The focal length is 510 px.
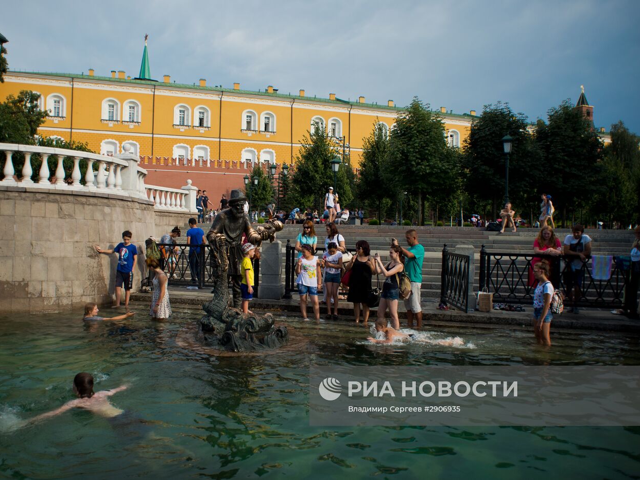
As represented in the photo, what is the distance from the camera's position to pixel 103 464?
397 centimetres

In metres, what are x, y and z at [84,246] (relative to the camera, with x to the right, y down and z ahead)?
(-5.36, 0.14, 11.48)

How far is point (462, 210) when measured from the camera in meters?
54.2

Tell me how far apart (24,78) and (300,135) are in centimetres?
2993

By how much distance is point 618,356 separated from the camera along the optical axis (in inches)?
297

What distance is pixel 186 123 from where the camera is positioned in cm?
5735

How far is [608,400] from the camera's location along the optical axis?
5.56m

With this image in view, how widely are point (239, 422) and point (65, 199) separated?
8417mm

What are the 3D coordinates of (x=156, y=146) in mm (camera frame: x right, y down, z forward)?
(-18023, -10347, 55727)

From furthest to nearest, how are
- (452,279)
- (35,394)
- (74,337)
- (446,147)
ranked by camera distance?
(446,147) > (452,279) > (74,337) > (35,394)

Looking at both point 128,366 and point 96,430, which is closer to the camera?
point 96,430

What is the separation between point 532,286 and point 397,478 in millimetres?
8491

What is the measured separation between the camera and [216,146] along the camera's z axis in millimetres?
57795

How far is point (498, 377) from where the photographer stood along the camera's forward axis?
625 cm

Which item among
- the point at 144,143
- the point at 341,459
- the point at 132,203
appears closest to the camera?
the point at 341,459

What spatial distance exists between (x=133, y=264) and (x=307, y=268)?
4.49 metres

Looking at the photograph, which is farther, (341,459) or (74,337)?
(74,337)

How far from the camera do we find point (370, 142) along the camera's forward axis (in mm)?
43441

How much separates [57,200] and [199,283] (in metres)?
3.77

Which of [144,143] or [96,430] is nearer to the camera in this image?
[96,430]

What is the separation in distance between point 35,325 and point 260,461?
697 centimetres

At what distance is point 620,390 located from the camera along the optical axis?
19.4 ft

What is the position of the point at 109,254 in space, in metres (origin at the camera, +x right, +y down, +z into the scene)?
(-5.02, 0.35, 12.04)
